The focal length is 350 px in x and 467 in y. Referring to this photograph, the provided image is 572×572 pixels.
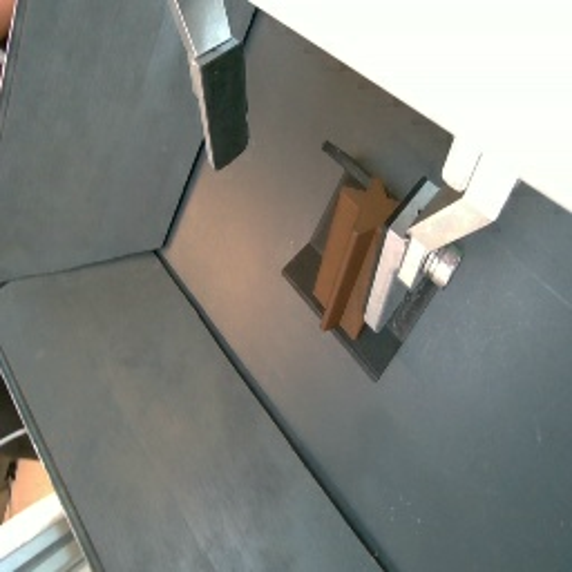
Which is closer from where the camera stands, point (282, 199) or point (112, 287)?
point (282, 199)

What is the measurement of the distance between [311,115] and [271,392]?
0.235m

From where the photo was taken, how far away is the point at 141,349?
1.404 feet

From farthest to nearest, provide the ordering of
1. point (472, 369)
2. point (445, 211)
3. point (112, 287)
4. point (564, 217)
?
point (112, 287), point (472, 369), point (564, 217), point (445, 211)

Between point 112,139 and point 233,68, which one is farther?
point 112,139

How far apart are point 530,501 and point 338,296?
0.678 ft

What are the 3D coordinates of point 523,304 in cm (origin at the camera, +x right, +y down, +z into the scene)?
(20.0, 1.2, 28.3)

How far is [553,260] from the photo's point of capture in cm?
27.2

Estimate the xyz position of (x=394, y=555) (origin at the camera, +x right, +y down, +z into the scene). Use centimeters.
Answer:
(11.6, 20.4, 34.9)

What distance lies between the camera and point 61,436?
38.8cm

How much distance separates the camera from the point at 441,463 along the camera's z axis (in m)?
0.321

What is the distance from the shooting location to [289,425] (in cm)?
39.9

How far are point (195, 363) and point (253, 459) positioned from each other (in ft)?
0.363

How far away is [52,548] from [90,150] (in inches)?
13.42

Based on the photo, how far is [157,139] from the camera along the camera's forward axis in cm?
41.7

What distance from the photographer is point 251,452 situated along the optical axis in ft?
1.262

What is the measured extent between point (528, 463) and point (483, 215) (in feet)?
0.906

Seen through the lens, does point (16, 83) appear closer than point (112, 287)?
Yes

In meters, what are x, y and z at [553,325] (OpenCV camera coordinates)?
(0.217, 0.023, 0.274)

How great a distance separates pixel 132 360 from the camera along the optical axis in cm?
42.2

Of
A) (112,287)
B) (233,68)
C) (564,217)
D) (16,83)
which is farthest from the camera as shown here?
(112,287)

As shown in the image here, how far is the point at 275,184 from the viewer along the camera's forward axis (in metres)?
0.387
